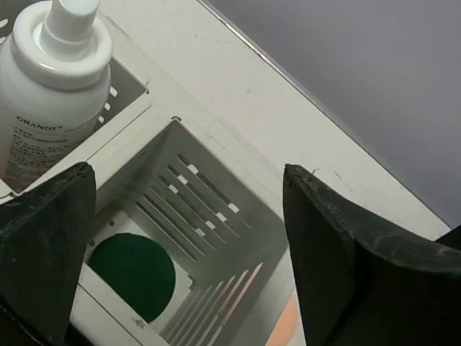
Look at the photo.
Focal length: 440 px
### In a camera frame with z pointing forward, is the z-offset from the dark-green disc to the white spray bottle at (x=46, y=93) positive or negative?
negative

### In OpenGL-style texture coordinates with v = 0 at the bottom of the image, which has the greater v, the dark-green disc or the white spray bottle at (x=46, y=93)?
the white spray bottle

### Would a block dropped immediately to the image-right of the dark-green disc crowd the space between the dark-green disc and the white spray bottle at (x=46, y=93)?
no

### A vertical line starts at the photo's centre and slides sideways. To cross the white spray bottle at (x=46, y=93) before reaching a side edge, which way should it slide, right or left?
left

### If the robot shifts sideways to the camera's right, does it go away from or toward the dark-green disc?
away from

